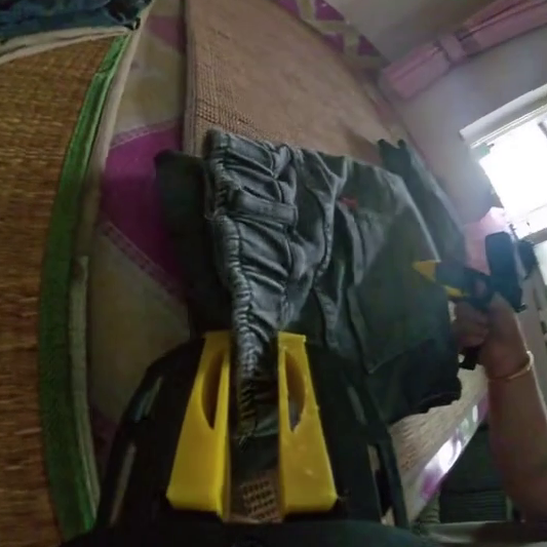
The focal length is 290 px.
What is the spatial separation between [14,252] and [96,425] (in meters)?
0.13

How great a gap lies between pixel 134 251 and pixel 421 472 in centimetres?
55.5

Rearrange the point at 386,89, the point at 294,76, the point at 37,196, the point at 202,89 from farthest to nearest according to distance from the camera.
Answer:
1. the point at 386,89
2. the point at 294,76
3. the point at 202,89
4. the point at 37,196

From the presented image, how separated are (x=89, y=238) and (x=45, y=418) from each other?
5.50 inches

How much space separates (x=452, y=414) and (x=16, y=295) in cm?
79.9

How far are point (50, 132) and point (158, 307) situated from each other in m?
0.19

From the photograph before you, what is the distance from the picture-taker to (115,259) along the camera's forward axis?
0.740 feet

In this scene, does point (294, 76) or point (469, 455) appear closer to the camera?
point (294, 76)

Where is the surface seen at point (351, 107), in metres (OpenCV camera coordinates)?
(0.296, -0.646, 1.019)

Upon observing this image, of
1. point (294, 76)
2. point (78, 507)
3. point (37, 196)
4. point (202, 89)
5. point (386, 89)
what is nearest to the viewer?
point (78, 507)

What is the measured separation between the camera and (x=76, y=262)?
0.606 ft

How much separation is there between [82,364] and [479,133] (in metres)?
2.39

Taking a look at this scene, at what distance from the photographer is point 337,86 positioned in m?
1.04

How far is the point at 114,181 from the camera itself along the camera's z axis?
0.835 feet

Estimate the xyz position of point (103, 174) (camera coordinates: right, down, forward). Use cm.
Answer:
(-16.0, -10.1, 24.7)

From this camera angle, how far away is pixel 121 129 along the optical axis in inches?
11.17

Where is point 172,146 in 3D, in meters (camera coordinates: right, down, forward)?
(-0.115, -0.154, 0.320)

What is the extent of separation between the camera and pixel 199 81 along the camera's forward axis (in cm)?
39.4

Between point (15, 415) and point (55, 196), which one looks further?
point (55, 196)

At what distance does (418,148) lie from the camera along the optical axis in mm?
1822

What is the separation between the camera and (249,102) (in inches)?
18.52

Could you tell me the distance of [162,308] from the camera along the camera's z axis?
23.6 centimetres

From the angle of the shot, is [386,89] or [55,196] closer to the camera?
[55,196]
